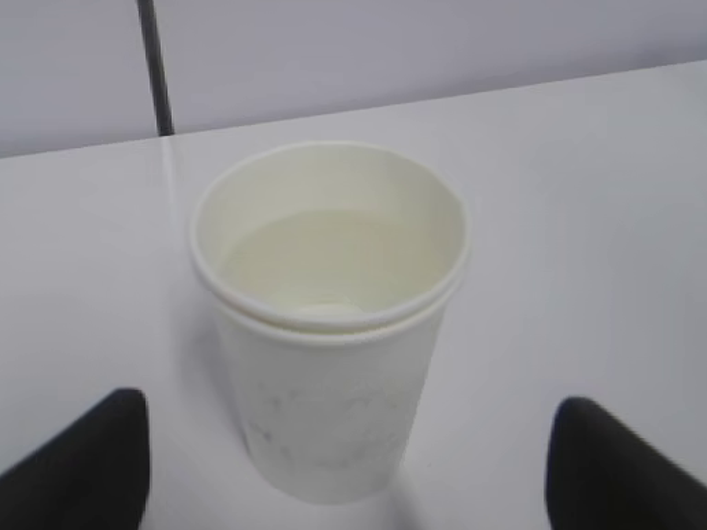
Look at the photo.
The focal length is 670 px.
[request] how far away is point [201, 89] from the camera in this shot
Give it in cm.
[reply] 36.6 cm
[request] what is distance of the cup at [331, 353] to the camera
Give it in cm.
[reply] 15.1 cm
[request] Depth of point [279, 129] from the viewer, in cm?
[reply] 37.8 cm
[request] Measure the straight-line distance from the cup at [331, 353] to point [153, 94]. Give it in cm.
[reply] 25.7 cm
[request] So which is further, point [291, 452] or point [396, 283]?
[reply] point [396, 283]
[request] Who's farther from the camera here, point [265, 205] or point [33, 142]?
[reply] point [33, 142]
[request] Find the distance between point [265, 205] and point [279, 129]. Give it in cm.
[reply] 18.9 cm
